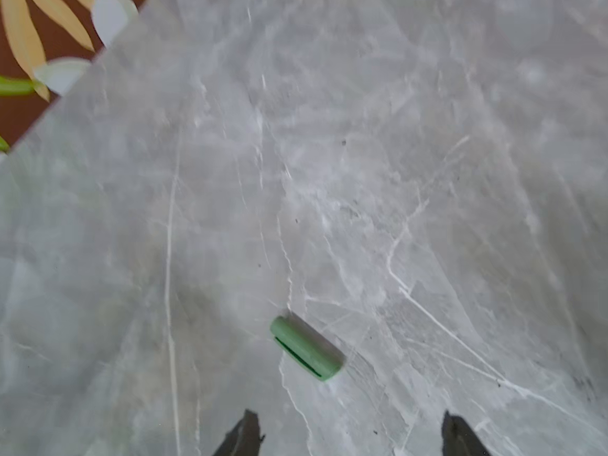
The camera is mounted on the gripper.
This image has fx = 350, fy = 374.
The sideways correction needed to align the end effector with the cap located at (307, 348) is 2.4 centimetres left.
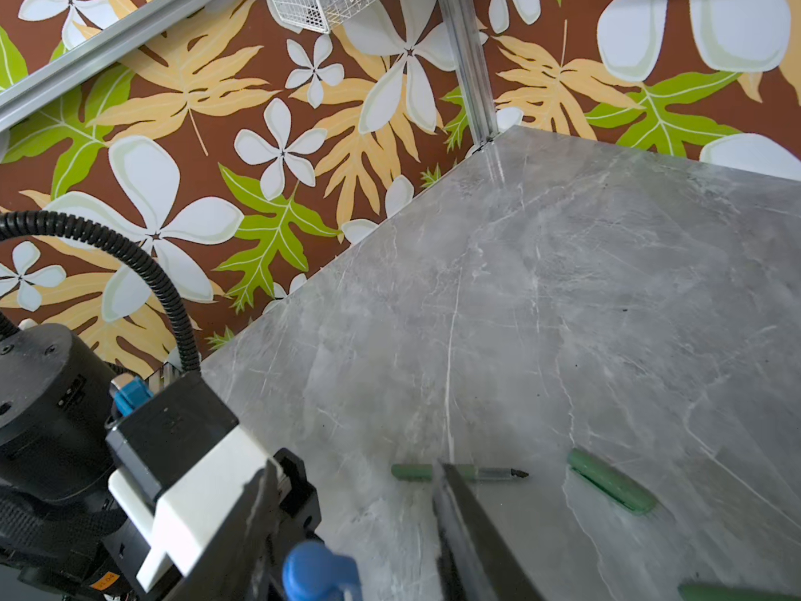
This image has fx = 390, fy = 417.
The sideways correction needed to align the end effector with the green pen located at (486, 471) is 12.3 centimetres right.
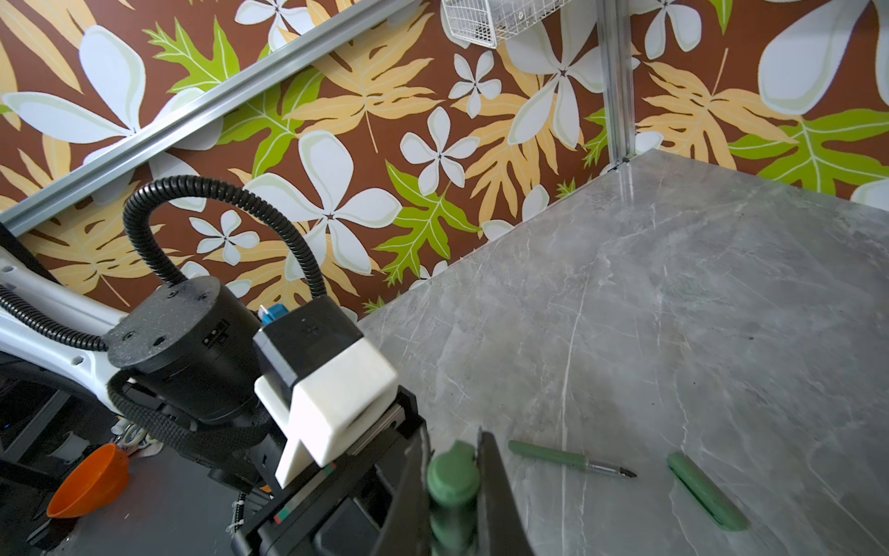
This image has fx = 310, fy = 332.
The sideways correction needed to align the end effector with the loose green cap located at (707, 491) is 21.9 centimetres right.
